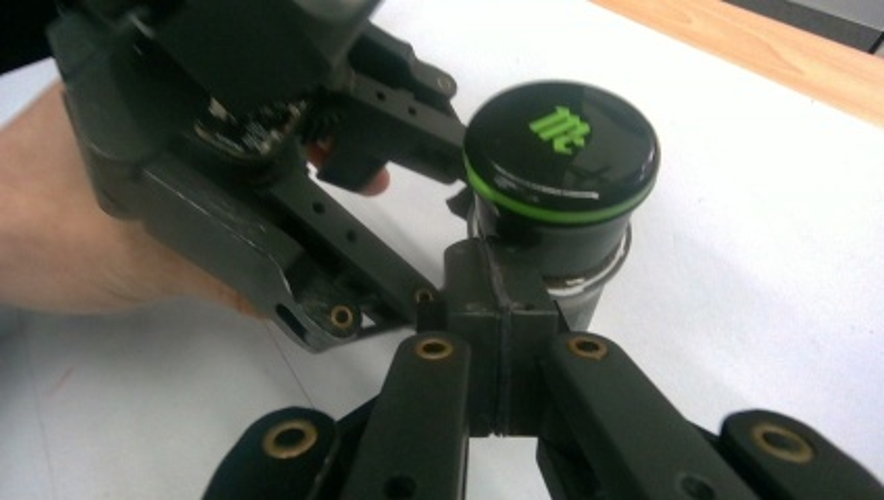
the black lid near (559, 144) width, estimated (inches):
1.6
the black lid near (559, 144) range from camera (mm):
95
